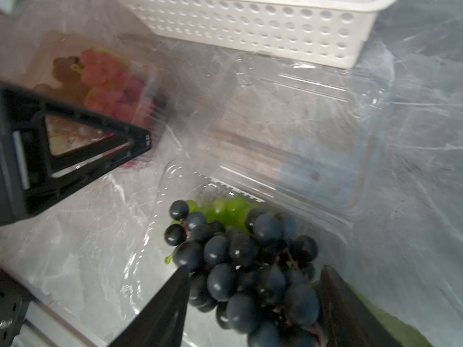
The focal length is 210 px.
Only counting the approach direction, the basket at (253, 23) is forward of the fingertip plane by 16 cm.
Relative to where the jaws point in the wrist view, the basket at (253, 23) is 11 cm up.
